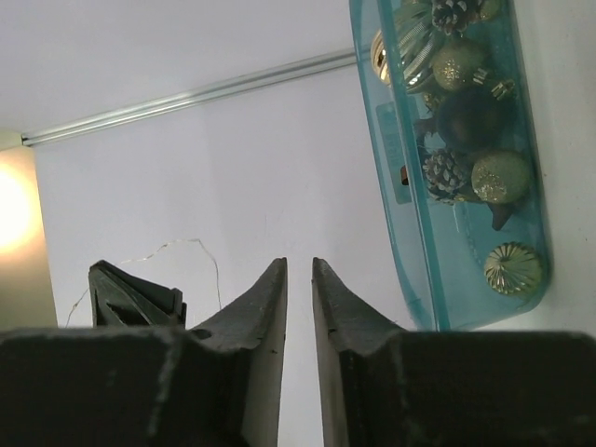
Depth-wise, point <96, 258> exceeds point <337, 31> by 20.6cm.
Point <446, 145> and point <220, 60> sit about 63.8cm from each other.
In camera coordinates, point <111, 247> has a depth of 93.1cm.
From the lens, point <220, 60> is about 76.4cm away.
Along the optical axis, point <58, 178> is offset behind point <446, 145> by 69.5cm.
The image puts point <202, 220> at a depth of 89.5cm.
